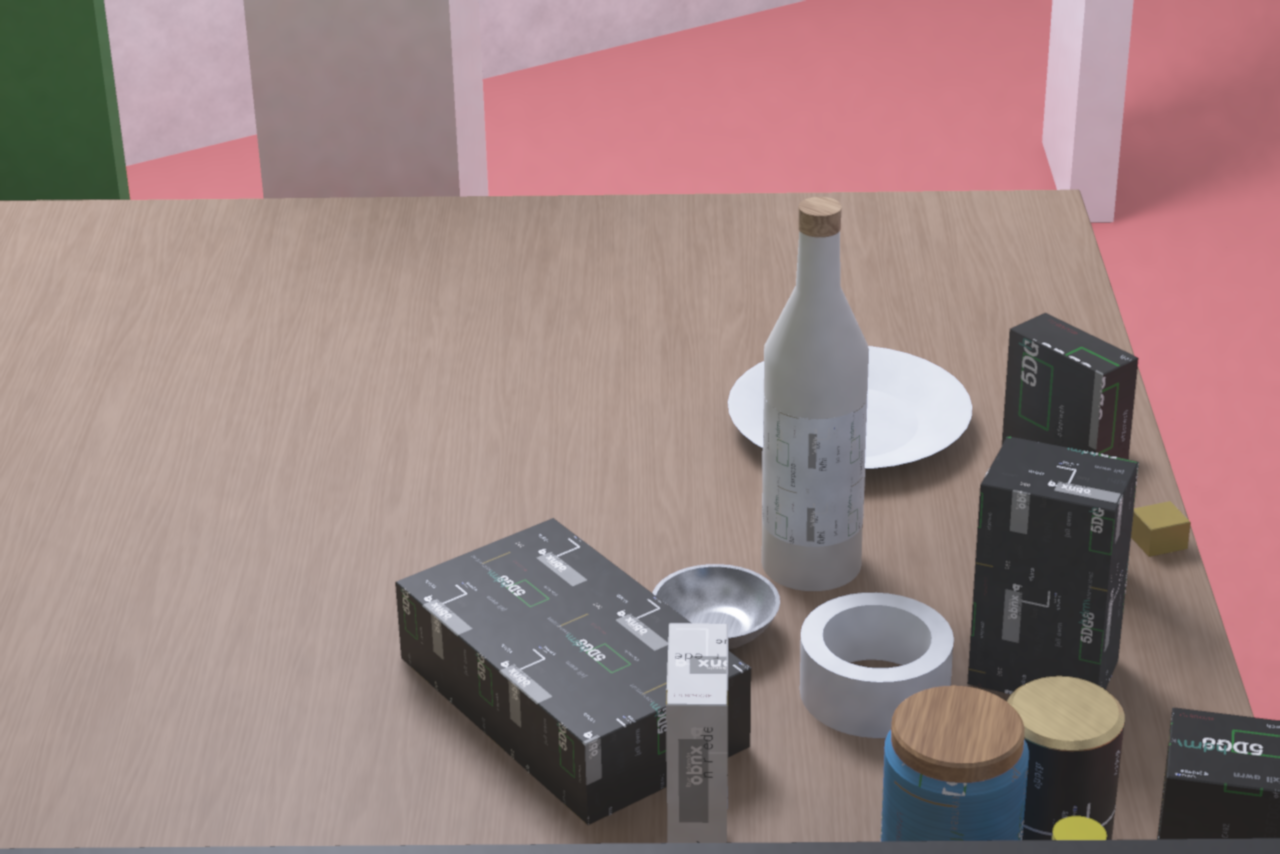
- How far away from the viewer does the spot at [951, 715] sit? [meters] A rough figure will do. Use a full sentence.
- The distance between the lens and the spot at [951, 715] is 1.5 m.
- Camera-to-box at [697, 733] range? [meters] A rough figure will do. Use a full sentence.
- The box at [697, 733] is at a depth of 1.5 m.
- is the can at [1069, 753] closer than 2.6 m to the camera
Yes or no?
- yes
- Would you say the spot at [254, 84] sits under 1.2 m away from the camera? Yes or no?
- no
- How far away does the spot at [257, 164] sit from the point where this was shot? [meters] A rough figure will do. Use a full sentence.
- Along the camera's viewing axis, the spot at [257, 164] is 4.2 m out.
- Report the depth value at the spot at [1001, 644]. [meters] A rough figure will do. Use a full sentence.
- The spot at [1001, 644] appears at a camera distance of 1.8 m.
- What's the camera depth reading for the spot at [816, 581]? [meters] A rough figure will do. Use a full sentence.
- The camera is separated from the spot at [816, 581] by 1.9 m.
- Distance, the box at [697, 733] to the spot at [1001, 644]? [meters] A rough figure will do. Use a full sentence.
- Measured in 3D, the distance from the box at [697, 733] to the spot at [1001, 644] is 0.3 m.
